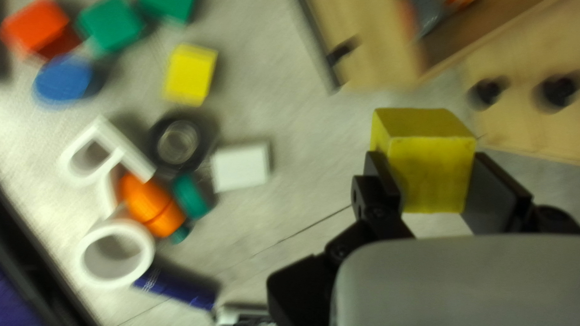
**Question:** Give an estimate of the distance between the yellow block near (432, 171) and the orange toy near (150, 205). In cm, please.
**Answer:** My estimate is 25 cm.

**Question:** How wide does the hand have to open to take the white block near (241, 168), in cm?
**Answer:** 6 cm or so.

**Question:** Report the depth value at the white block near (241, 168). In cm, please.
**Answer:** The camera is 33 cm from the white block near (241, 168).

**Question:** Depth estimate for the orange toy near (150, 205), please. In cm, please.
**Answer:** The depth is 30 cm.

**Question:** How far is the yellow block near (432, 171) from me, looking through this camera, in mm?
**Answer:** Estimated at 147 mm.

